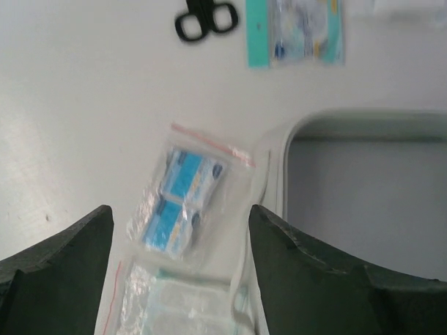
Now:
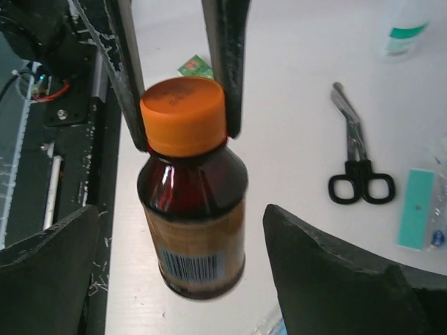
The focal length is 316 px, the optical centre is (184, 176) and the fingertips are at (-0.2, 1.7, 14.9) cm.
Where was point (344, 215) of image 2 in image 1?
[197, 53]
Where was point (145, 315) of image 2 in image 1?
[27, 228]
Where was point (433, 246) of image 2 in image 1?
[276, 59]
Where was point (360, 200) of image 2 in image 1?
[208, 34]
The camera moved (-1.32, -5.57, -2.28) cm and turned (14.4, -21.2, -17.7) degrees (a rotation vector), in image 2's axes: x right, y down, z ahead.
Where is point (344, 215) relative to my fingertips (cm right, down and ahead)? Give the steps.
In image 1: (197, 53)
Lens distortion: small
Without the rotation = (197, 53) rotated by (-14.4, 21.2, 17.7) degrees = (343, 158)
Disparity in y = 158 - 215 = -57 px
Pixels from centre = 158 - 176 = -18 px
Depth = (focal length * move down - pixels from centre * move ahead) / disparity = (316 * (-5.57) - (-18) * (-2.28)) / (-57) = (-1760.12 - 41.04) / (-57) = -1801.16 / (-57) = 31.6 cm
Right of the camera = (x - centre x) * depth / focal length = (344 - 184) * 31.6 / 316 = 16.0 cm
Down from the camera = (y - centre y) * depth / focal length = (215 - 176) * 31.6 / 316 = 3.9 cm
Offset = (right, down, depth) - fingertips = (16.0, 3.9, 31.6) - (-0.2, 1.7, 14.9) = (16.2, 2.2, 16.7) cm
Is that point where the fingertips would close? no
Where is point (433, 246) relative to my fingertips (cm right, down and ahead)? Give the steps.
In image 1: (276, 59)
Lens distortion: small
Without the rotation = (276, 59) rotated by (-14.4, 21.2, 17.7) degrees = (441, 185)
Disparity in y = 185 - 246 = -61 px
Pixels from centre = 185 - 176 = 9 px
Depth = (focal length * move down - pixels from centre * move ahead) / disparity = (316 * (-5.57) - 9 * (-2.28)) / (-61) = (-1760.12 - (-20.52)) / (-61) = -1739.6 / (-61) = 28.5 cm
Right of the camera: about 22.8 cm
Down from the camera: about 6.4 cm
Offset = (right, down, depth) - fingertips = (22.8, 6.4, 28.5) - (-0.2, 1.7, 14.9) = (23.0, 4.7, 13.6) cm
Is that point where the fingertips would close? no
